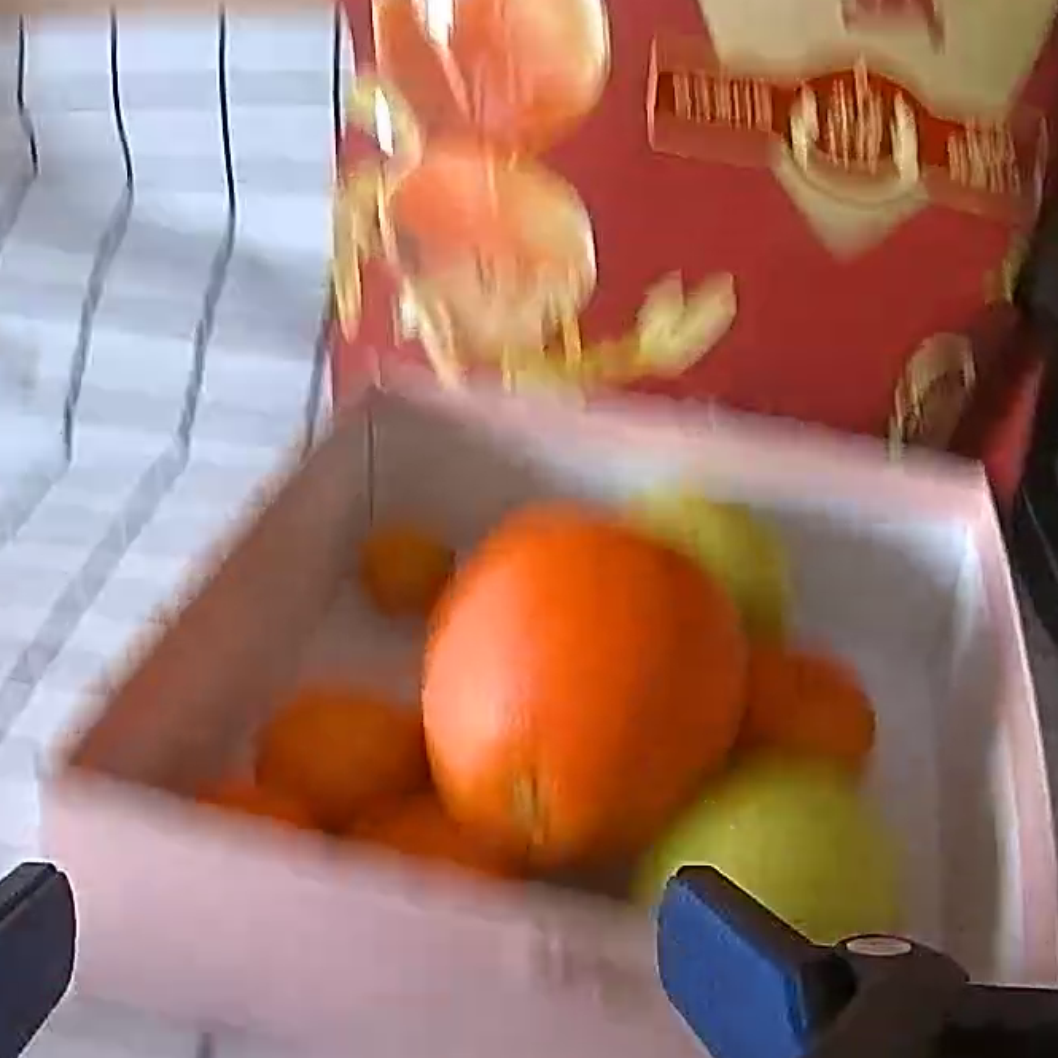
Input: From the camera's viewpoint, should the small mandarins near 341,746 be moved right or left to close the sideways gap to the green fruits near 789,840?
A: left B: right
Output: B
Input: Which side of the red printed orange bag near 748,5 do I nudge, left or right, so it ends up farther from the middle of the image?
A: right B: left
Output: B
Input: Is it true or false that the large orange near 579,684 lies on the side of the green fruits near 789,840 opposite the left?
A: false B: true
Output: A
